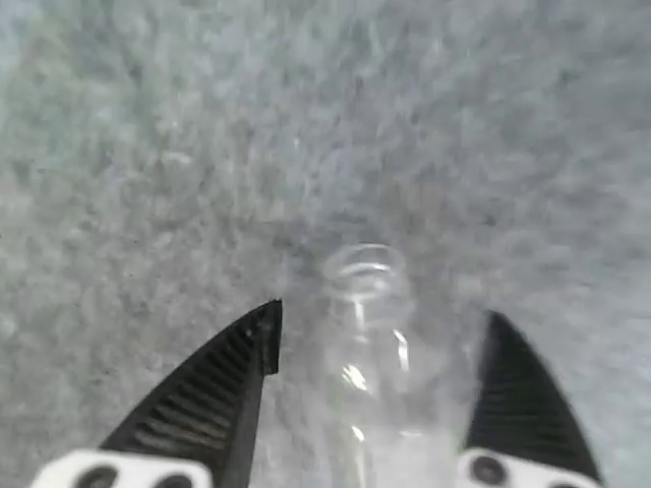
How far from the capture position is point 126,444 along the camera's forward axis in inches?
3.10

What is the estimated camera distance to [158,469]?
72 mm

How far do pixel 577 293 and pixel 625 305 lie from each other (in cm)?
1.7

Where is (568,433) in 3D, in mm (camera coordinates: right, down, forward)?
(43, 35, 86)

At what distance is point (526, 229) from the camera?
0.130 meters

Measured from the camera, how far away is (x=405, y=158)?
0.398 feet

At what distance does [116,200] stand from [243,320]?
4.6 cm

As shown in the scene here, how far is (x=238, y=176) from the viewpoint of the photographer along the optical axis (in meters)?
0.120

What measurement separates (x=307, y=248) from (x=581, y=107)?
8.1 centimetres

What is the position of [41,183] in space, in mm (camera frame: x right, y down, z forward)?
(-75, -16, 118)

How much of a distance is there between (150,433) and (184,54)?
8.4cm

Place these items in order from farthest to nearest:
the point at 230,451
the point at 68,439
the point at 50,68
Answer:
the point at 68,439, the point at 50,68, the point at 230,451

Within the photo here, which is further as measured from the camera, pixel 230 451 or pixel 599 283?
pixel 599 283

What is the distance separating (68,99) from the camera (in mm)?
111

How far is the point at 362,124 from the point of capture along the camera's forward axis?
4.62 inches

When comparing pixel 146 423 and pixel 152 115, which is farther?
pixel 152 115

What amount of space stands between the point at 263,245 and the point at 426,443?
0.089 m

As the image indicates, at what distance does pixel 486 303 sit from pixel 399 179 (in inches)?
1.87

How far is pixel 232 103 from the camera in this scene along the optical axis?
0.114 meters

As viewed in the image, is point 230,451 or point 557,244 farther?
point 557,244

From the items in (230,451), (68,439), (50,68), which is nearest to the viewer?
(230,451)

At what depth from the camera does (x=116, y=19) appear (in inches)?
4.19

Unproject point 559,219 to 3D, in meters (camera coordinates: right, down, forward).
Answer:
(0.063, -0.007, 0.130)
